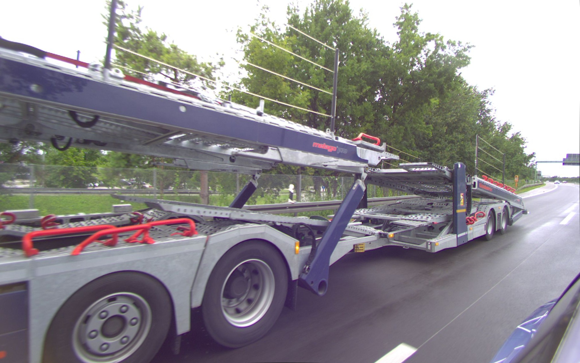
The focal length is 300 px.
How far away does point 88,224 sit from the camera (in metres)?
3.65

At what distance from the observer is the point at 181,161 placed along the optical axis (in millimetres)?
4803

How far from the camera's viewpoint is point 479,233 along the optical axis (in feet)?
22.7

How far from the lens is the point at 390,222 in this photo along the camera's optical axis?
22.0 ft

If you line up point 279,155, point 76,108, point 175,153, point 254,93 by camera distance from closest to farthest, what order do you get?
point 76,108 < point 254,93 < point 279,155 < point 175,153

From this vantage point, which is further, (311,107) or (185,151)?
(185,151)

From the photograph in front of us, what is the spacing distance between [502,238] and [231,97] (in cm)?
810

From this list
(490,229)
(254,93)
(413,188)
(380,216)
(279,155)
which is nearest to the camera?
(254,93)

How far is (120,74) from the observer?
2036 millimetres

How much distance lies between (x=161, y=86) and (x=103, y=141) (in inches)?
92.4

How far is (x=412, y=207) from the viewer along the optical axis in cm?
907

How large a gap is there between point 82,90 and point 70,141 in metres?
2.47

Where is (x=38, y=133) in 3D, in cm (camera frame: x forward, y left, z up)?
(364, 301, 51)

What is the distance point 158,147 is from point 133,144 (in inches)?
14.0

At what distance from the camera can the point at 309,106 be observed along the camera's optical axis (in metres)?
3.21

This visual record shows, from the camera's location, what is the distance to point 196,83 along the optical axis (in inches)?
92.5

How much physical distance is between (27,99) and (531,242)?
31.2 ft

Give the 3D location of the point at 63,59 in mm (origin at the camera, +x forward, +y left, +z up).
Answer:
(1827, 1358, 696)

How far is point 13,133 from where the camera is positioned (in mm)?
3508

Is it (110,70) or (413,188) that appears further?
(413,188)

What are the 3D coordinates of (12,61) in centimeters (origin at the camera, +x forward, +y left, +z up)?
(167, 153, 62)

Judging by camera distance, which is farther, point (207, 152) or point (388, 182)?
point (388, 182)

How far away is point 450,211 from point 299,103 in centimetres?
533
